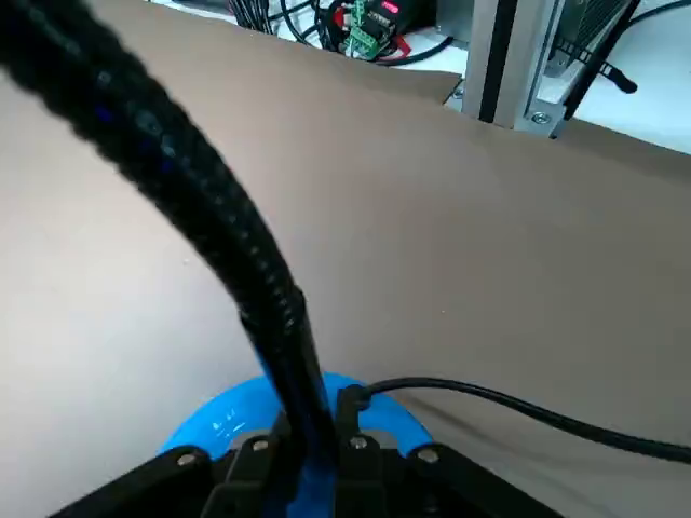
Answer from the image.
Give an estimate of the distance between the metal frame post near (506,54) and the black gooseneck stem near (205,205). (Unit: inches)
roughly 9.4 in
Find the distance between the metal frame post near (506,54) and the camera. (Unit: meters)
roughly 0.235 m
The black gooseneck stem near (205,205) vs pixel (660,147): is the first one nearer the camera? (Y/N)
Y
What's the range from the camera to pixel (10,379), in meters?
roughly 0.218 m
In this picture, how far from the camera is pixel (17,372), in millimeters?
roughly 219 mm
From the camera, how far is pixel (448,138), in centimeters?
roughly 27.7 cm
